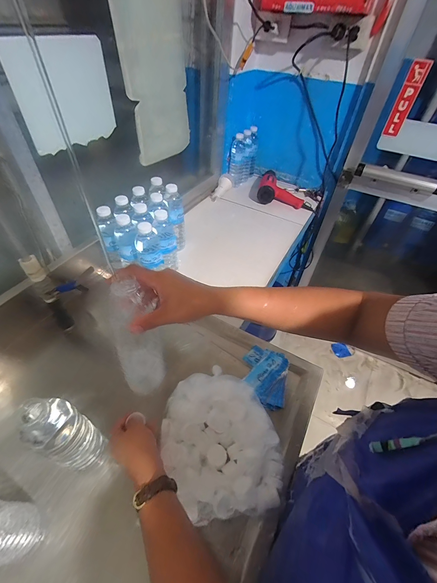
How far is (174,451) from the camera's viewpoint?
1.351ft

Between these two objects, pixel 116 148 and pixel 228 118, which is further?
pixel 228 118

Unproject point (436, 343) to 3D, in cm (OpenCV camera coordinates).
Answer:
(21.6, 5.1, 25.7)

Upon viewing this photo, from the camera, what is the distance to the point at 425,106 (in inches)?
52.99

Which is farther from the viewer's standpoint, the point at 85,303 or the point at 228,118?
the point at 228,118

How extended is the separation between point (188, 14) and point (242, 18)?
188 mm

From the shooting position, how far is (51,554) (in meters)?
0.348

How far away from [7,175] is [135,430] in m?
0.522

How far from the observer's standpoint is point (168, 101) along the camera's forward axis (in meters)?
0.701

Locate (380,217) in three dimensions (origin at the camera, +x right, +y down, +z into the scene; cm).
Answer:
(113.5, -51.8, 182.5)

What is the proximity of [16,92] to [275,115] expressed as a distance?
0.897 m

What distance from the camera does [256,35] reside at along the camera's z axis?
0.823 m

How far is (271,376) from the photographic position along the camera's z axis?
1.716ft

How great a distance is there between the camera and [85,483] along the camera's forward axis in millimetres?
407

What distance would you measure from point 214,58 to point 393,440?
105.3cm

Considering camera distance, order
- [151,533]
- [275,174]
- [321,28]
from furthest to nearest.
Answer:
[275,174], [321,28], [151,533]

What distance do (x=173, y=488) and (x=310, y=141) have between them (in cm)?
117.4

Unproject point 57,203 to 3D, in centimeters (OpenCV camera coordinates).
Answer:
(-34.1, -18.7, 55.2)

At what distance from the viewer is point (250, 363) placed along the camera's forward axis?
0.553 metres

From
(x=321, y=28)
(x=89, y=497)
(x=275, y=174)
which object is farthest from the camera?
(x=275, y=174)

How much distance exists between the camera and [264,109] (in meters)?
1.019

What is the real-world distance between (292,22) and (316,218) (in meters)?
0.659

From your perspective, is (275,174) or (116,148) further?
(275,174)
